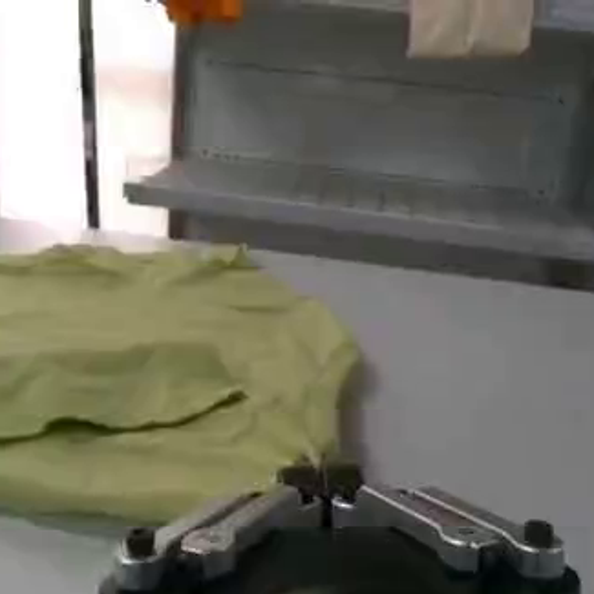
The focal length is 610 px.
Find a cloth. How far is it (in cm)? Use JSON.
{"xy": [463, 28], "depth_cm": 95.6}
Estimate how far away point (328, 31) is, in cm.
130.9
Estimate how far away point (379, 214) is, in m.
1.09
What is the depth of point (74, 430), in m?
0.29
